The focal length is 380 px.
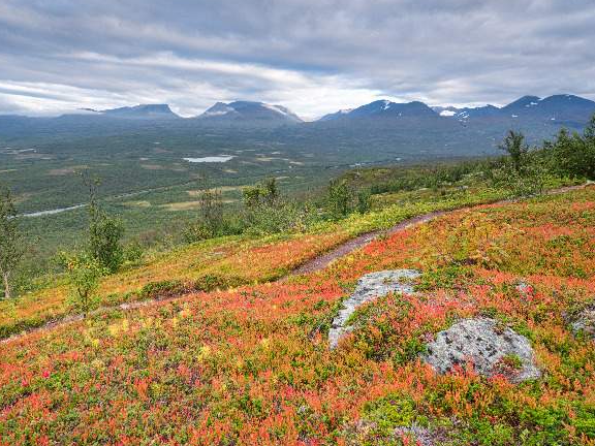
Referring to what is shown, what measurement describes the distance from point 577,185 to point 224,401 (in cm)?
5283

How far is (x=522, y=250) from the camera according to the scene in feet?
69.2

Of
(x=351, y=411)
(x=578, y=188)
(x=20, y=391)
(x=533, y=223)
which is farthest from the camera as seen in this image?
(x=578, y=188)

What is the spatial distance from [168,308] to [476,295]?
15.4m

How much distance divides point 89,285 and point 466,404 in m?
21.9

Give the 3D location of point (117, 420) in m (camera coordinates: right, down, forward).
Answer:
(-5.34, 5.86, 10.98)

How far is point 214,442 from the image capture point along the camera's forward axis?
987 cm

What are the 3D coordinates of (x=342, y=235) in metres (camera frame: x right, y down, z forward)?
(4.22, 1.26, 36.26)

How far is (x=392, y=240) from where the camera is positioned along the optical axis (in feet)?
95.4

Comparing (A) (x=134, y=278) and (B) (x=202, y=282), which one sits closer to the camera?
(B) (x=202, y=282)

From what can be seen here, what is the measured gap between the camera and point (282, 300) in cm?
1974

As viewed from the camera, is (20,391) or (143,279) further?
(143,279)

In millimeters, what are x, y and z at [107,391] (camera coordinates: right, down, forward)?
(-6421, 5720, 12522)

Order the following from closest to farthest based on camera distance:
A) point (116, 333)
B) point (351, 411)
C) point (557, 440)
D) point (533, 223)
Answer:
point (557, 440) < point (351, 411) < point (116, 333) < point (533, 223)

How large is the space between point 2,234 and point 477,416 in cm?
5461

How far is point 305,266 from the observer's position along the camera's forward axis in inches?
1192

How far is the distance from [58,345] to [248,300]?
9364mm

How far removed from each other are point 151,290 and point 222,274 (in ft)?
18.4

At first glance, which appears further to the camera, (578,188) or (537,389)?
(578,188)

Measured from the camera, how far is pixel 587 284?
600 inches

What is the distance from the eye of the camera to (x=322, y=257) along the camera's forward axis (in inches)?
1258

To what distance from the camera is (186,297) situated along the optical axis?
77.9ft

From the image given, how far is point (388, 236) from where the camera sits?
3047 centimetres
